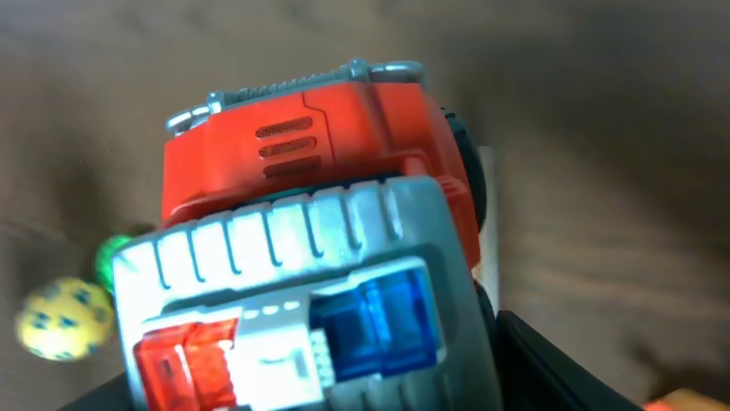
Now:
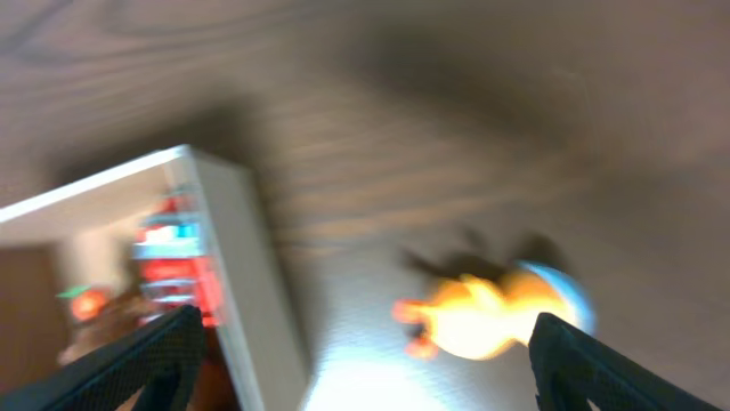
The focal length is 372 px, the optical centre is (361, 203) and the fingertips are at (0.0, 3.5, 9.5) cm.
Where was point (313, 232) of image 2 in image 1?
[532, 274]
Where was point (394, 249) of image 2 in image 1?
[619, 329]
